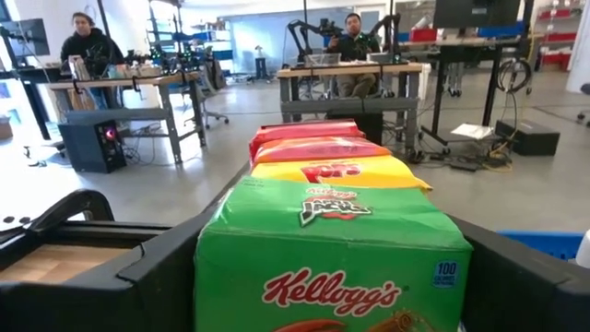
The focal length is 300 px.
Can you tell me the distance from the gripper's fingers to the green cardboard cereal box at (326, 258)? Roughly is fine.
About 3 centimetres.

